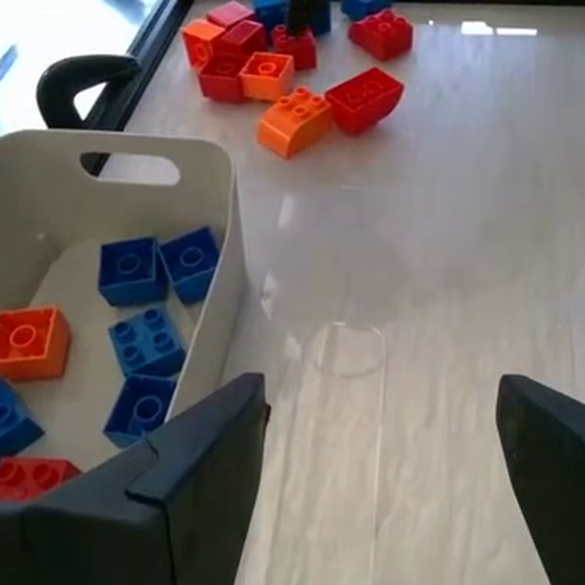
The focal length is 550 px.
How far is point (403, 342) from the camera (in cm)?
29.6
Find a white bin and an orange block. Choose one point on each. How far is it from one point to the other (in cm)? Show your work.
White bin: at (2, 254), depth ~ 29.7 cm
Orange block: at (29, 332), depth ~ 28.6 cm
Offset in the image plane ~ 4.7 cm
Depth offset = 29.7 - 28.6 = 1.1 cm
Straight-line distance = sqrt(offset in the image plane**2 + depth offset**2) = sqrt(4.7**2 + 1.1**2) = 4.8 cm
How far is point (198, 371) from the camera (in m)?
0.25
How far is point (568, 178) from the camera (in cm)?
35.8
